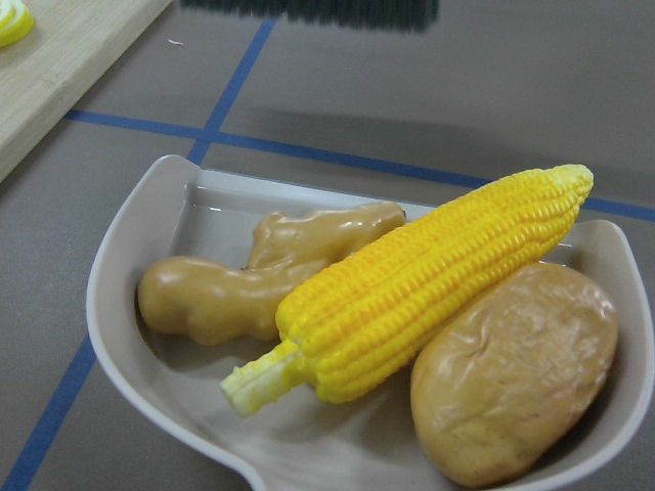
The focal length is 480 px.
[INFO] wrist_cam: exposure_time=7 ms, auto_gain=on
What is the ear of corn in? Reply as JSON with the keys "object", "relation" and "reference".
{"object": "ear of corn", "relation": "in", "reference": "light-coloured bowl"}
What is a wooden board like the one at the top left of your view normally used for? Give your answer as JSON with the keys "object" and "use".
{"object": "wooden board", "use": "cutting food on"}
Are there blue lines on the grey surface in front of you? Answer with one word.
Yes
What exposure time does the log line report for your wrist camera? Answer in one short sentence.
The reported exposure time is 7 ms.
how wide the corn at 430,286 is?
4.3 cm
